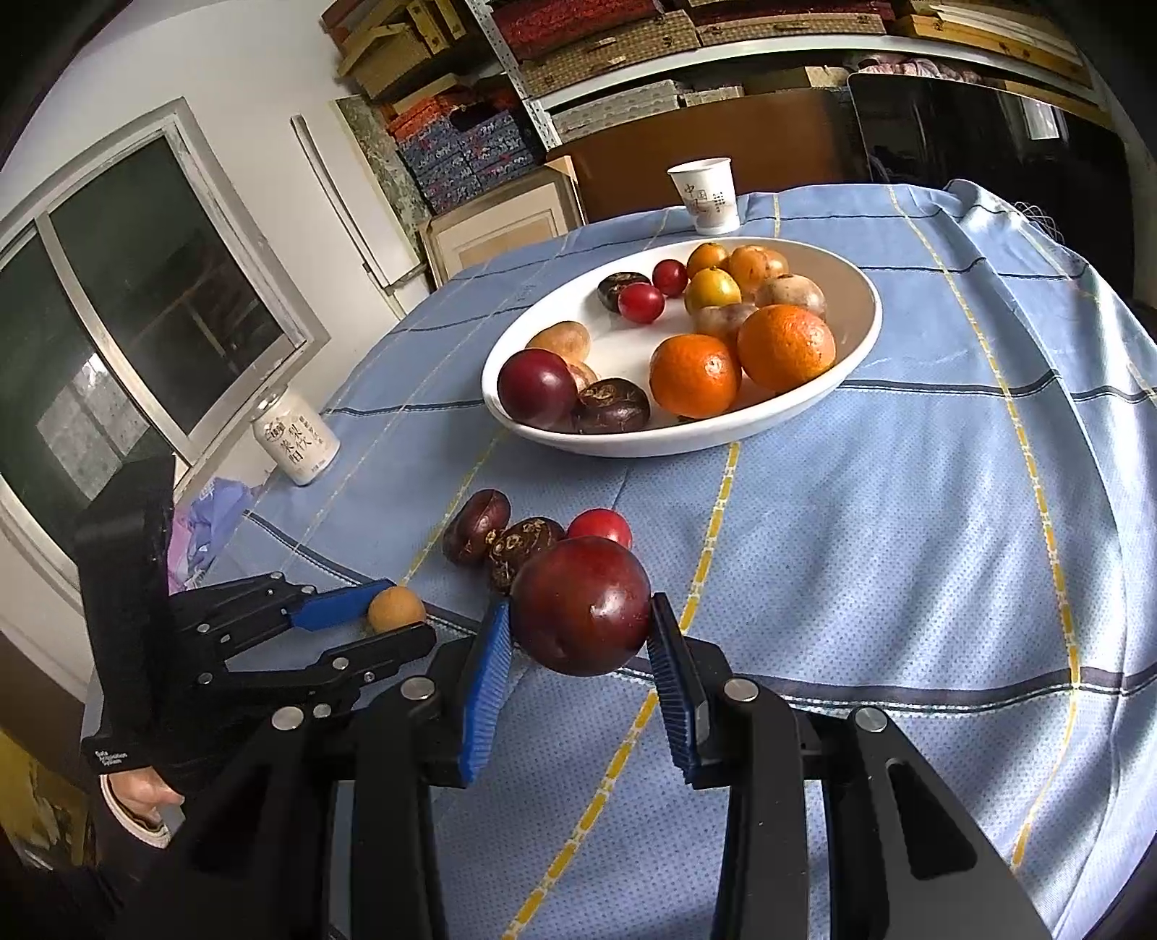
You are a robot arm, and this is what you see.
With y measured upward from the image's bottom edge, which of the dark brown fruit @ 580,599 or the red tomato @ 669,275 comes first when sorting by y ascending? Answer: The dark brown fruit.
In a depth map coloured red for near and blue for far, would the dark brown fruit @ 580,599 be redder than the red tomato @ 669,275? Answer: Yes.
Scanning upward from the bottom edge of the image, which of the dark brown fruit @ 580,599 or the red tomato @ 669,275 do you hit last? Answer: The red tomato.
